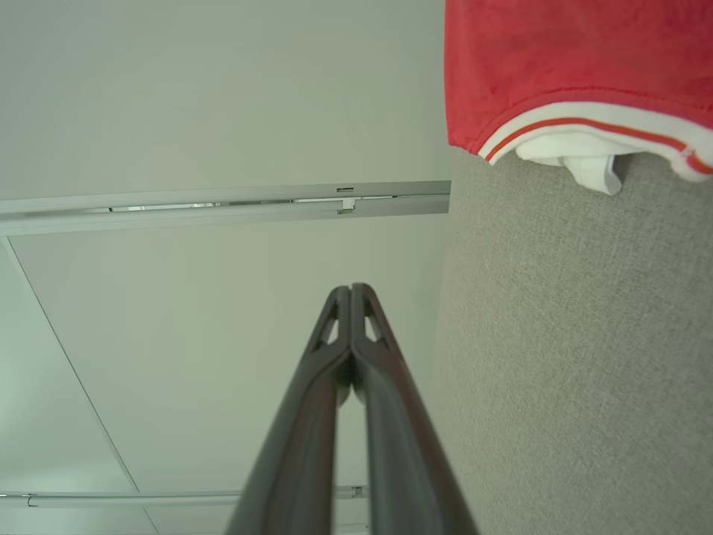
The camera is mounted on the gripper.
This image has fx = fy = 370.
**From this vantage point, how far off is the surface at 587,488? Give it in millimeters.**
Roughly 190 millimeters.

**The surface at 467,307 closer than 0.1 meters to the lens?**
no

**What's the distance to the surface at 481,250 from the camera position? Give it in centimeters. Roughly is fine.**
Depth: 28 centimeters.

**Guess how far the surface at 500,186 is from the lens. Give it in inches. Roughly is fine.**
Roughly 10 inches from the viewpoint.

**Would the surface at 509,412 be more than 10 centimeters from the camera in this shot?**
yes

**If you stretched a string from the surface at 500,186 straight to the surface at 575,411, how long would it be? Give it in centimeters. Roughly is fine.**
Estimated: 14 centimeters.

